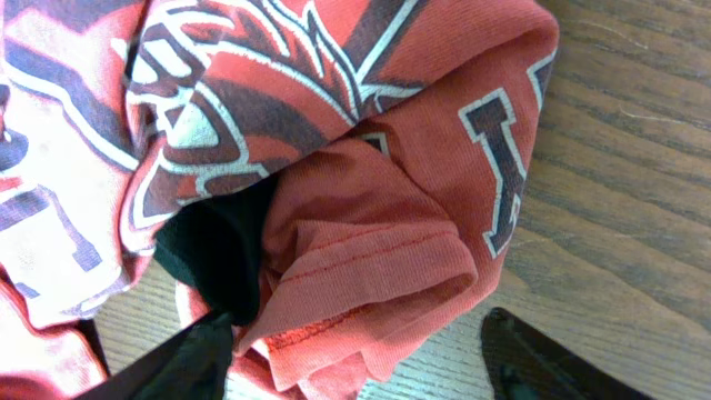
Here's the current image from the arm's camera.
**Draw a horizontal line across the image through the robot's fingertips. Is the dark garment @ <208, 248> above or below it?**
The dark garment @ <208, 248> appears above the robot's fingertips in the image.

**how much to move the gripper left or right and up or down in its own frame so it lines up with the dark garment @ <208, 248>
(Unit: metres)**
The in-plane displacement from the gripper axis to the dark garment @ <208, 248> amounts to 0.037 metres to the left and 0.022 metres up.

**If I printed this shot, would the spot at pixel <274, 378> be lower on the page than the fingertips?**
Yes.

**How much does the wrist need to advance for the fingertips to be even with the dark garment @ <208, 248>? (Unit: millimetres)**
About 5 millimetres, forward only.

